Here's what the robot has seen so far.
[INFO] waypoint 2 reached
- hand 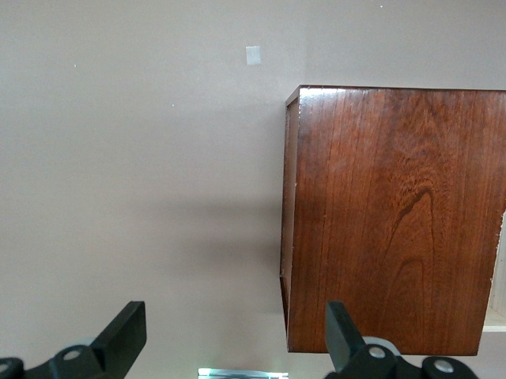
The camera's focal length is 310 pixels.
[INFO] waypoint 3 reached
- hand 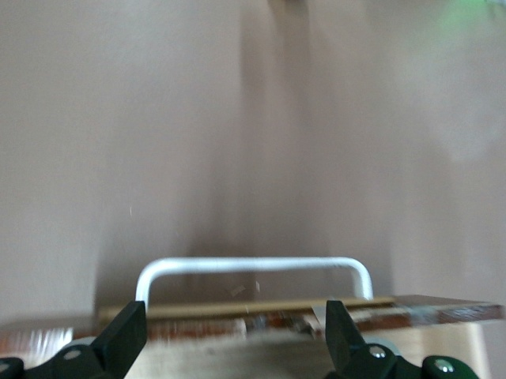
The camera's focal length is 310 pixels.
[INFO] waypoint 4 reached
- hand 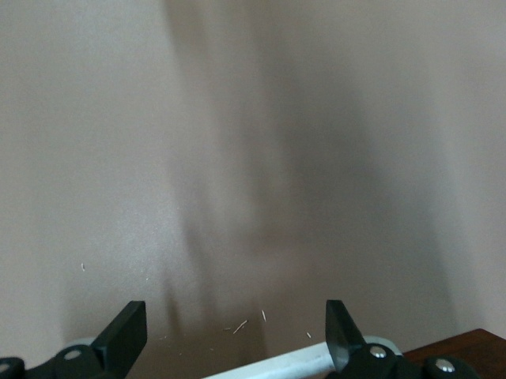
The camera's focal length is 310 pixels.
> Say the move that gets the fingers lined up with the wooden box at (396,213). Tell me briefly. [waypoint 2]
Needs 180 mm right and 19 mm up to point at the wooden box at (396,213).
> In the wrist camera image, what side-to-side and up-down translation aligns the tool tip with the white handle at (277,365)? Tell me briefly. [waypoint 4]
Adjust 21 mm right and 21 mm down.
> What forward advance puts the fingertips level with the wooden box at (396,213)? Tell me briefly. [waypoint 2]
I'd say 206 mm.
